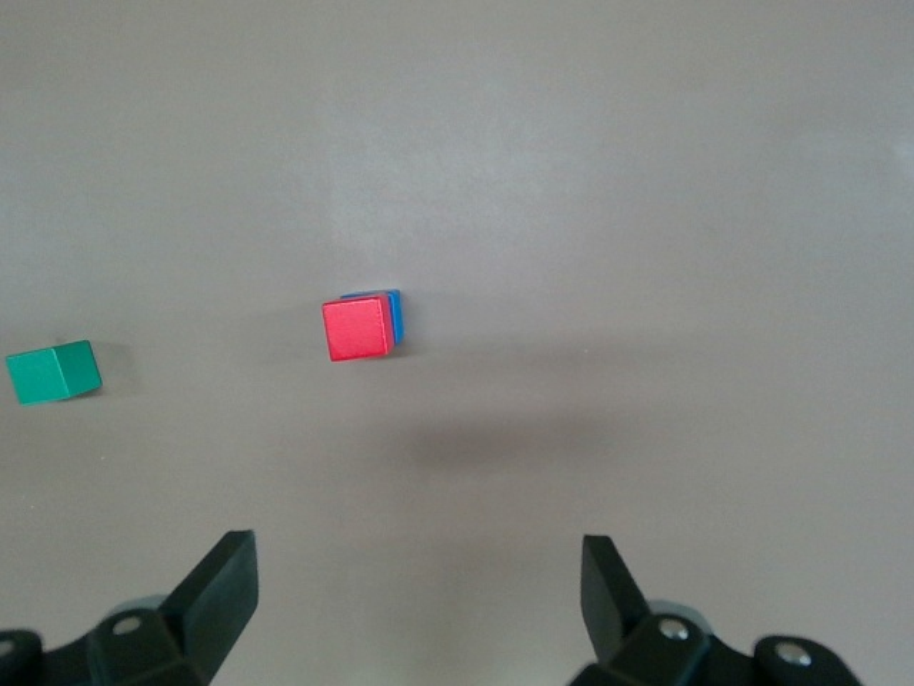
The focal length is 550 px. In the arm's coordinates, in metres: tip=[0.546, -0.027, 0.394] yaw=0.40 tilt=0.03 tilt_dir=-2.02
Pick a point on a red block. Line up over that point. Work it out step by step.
Red block: pixel (357, 322)
Where the gripper would land: (453, 352)
Offset right in the picture ≈ -0.076 m
Offset up in the picture ≈ 0.040 m
Picture right, in the arm's axes = (cos(yaw), sin(yaw)) = (cos(0.40), sin(0.40)) = (0.921, 0.389)
Picture up, in the arm's axes = (-sin(yaw), cos(yaw)) = (-0.389, 0.921)
Move = offset right × picture right + offset up × picture up = -0.076 × (0.921, 0.389) + 0.040 × (-0.389, 0.921) = (-0.086, 0.007) m
New position = tip + move = (0.546, -0.027) + (-0.086, 0.007) = (0.460, -0.020) m
Length of the move = √((-0.086)² + 0.007²) = 0.086 m
Already lined up (within 0.02 m)? 0.086 ≥ 0.02, so no
